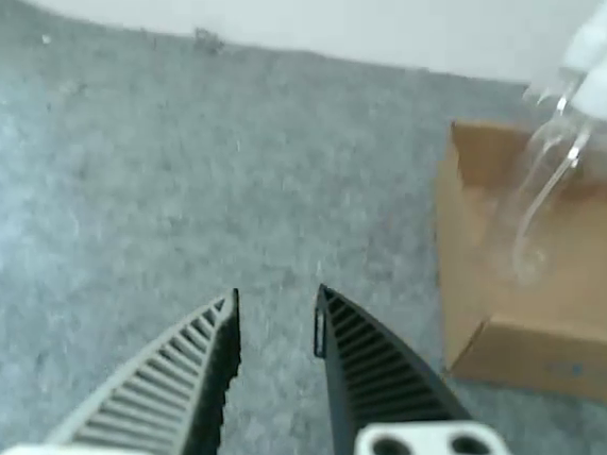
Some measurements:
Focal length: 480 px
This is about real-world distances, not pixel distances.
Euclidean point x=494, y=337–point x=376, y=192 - 0.116 m
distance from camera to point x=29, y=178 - 0.291 m
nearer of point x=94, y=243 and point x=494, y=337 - point x=494, y=337
